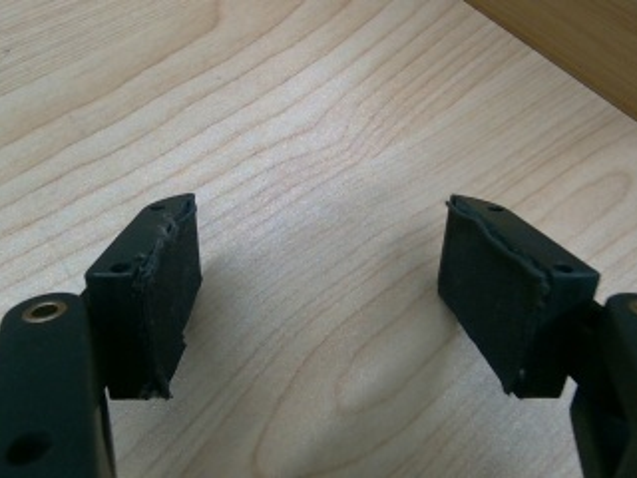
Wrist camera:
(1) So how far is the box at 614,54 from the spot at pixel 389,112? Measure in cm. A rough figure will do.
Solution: 7cm
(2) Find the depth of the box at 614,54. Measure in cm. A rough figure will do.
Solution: 13cm
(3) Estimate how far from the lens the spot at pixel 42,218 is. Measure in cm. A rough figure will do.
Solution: 11cm
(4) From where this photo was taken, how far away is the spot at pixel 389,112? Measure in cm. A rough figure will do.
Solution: 13cm
